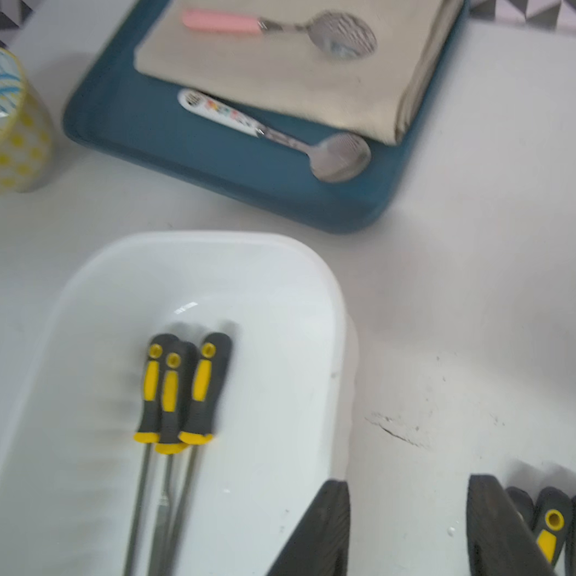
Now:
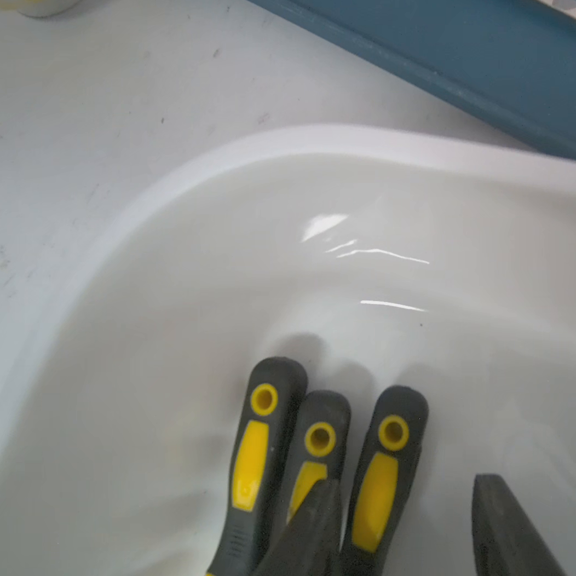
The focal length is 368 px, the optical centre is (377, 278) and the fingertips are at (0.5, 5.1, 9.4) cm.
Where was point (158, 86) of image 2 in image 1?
[91, 218]
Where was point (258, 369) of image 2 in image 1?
[152, 340]
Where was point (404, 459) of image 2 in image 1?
[216, 362]
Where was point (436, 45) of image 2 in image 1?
[231, 170]
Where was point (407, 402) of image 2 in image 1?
[217, 338]
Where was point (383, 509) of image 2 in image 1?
[205, 383]
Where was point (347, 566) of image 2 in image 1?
[190, 409]
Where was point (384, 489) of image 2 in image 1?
[204, 374]
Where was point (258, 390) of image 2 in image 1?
[152, 348]
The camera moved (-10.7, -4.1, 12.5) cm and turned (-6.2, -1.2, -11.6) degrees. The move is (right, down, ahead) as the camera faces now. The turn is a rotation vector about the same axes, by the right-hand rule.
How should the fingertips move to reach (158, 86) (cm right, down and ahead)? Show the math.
In image 1: (91, 218)
Lens distortion: small
Corrected for the turn = (91, 218) rotated by (6.2, 1.2, 11.6) degrees = (116, 121)
Shift in x = 116 - 158 = -42 px
Pixels from centre = 116 - 377 = -261 px
Depth = (focal length * move right - pixels from centre * move ahead) / shift = (368 * (-10.7) - (-261) * 12.5) / (-42) = (-3937.6 - (-3262.5)) / (-42) = -675.1 / (-42) = 16.1 cm
Right of the camera ~ -9.6 cm
Down from the camera ~ -7.9 cm
From the fingertips = (right, down, depth) - fingertips = (-9.6, -7.9, 16.1) - (0.5, 5.1, 9.4) = (-10.1, -13.0, 6.7) cm
Between the fingers? no
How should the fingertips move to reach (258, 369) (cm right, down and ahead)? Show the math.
In image 1: (152, 340)
Lens distortion: small
Corrected for the turn = (152, 340) rotated by (6.2, 1.2, 11.6) degrees = (160, 255)
Shift in y = 255 - 369 = -114 px
Pixels from centre = 255 - 278 = -23 px
Depth = (focal length * move down - pixels from centre * move ahead) / shift = (368 * (-4.1) - (-23) * 12.5) / (-114) = (-1508.8 - (-287.5)) / (-114) = -1221.3 / (-114) = 10.7 cm
Right of the camera ~ -3.5 cm
Down from the camera ~ 2.5 cm
From the fingertips = (right, down, depth) - fingertips = (-3.5, 2.5, 10.7) - (0.5, 5.1, 9.4) = (-4.0, -2.6, 1.3) cm
Between the fingers? no
